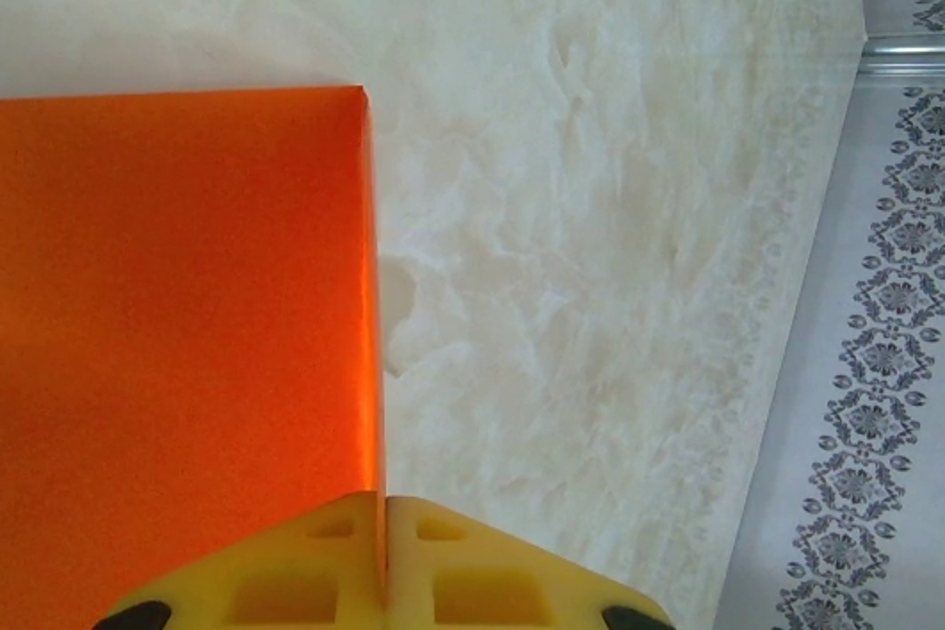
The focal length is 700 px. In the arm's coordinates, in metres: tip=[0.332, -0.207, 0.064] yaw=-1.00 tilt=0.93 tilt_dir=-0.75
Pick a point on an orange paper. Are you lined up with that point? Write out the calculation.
Orange paper: at (100, 305)
Spot straight below the gripper: (182, 435)
Gap right in the image ≈ -0.011 m
Gap up in the image ≈ 0.026 m
Image right, in the arm's axes = (cos(yaw), sin(yaw)) = (cos(-1.00), sin(-1.00)) = (0.540, -0.841)
Image up, in the arm's axes = (-sin(yaw), cos(yaw)) = (0.841, 0.540)
Move = gap right × image right + gap up × image up = -0.011 × (0.540, -0.841) + 0.026 × (0.841, 0.540) = (0.016, 0.023) m
New position = tip + move = (0.332, -0.207) + (0.016, 0.023) = (0.348, -0.184) m
Length of the move = √(0.016² + 0.023²) = 0.028 m
Lined up (within 0.02 m)? 0.028 ≥ 0.02, so no
